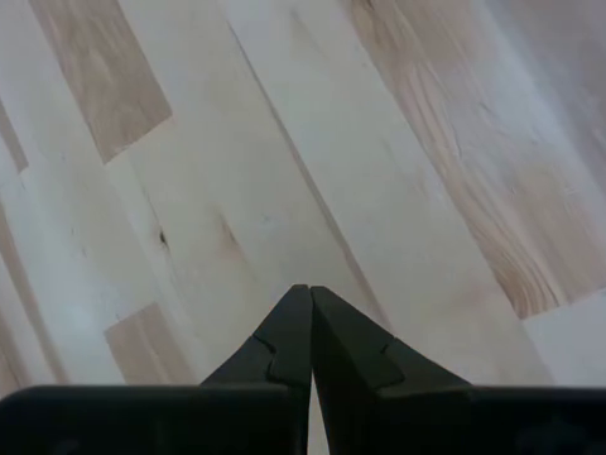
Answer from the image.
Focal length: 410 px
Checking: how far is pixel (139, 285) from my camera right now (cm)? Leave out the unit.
19.8

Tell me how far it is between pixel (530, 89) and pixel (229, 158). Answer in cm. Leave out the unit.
12.1

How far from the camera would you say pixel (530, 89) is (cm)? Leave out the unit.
15.5

